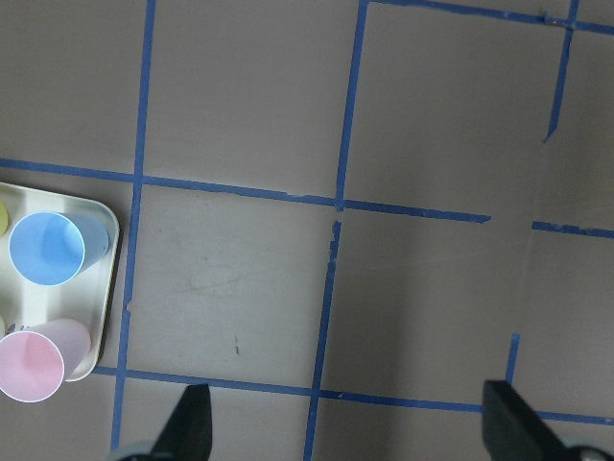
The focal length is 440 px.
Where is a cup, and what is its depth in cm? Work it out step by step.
Pixel: (41, 354)
Edges: (34, 327), (54, 393)
Apparent span = sqrt((54 - 34)^2 + (393 - 327)^2) = 69 px
Physical span ≈ 7.4 cm
Distance from the camera = focal length * physical span / apparent span = 440 * 7.4 / 69 = 47.2 cm
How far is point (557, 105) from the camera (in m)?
0.525
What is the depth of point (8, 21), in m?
0.499
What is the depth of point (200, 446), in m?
0.132
